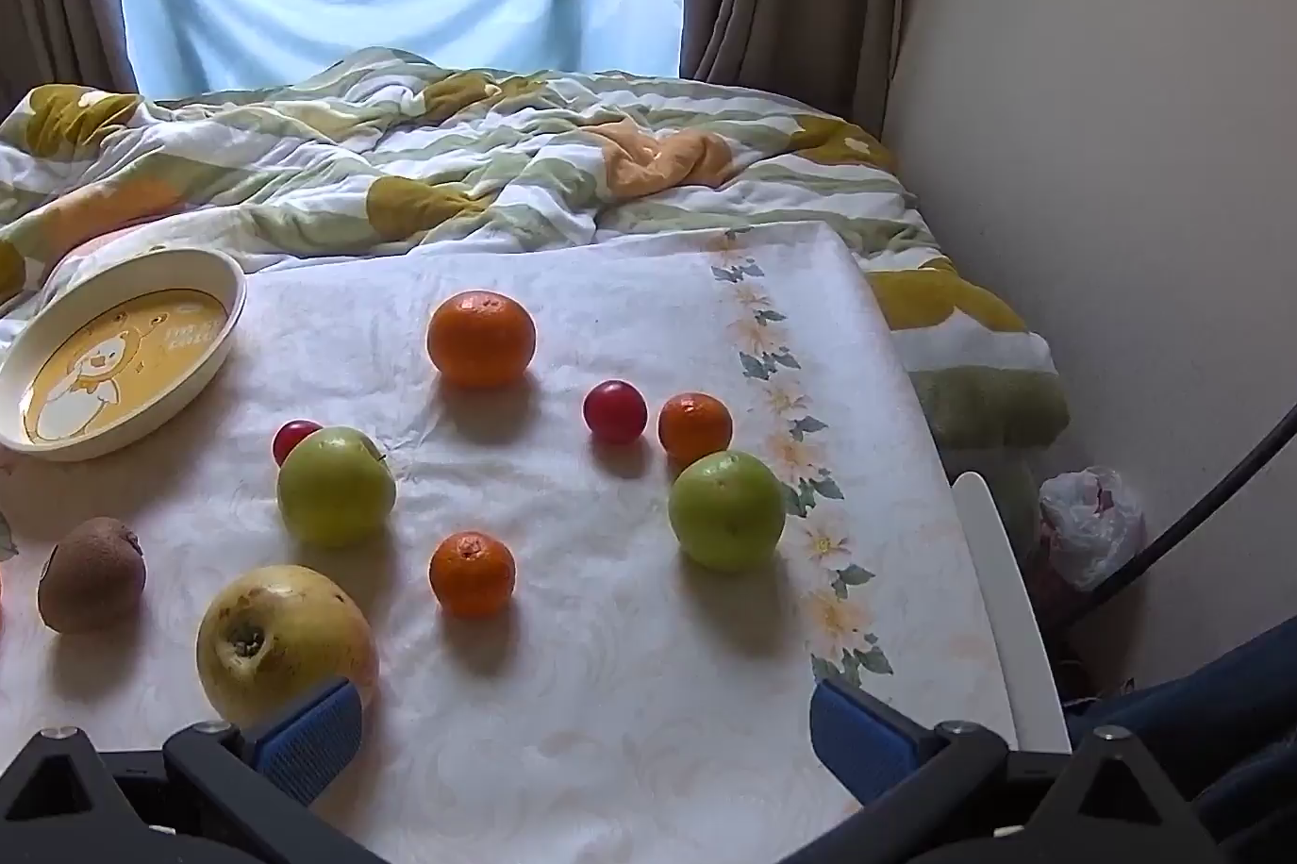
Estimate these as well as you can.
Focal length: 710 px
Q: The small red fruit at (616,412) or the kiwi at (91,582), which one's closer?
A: the kiwi
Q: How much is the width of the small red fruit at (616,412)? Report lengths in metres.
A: 0.031 m
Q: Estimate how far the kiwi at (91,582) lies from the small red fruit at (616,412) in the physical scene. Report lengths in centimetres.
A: 26.1 cm
